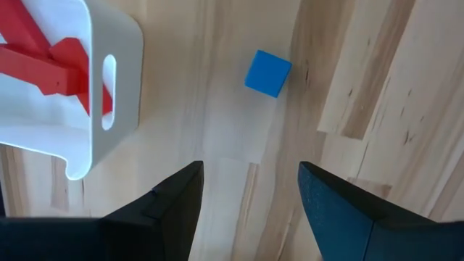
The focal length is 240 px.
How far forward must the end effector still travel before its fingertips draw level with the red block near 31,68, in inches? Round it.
5 inches
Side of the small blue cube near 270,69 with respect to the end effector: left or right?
right
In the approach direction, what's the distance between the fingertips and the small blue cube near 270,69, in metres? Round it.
0.10 metres
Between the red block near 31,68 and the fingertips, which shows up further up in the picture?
the red block near 31,68
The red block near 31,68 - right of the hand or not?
no
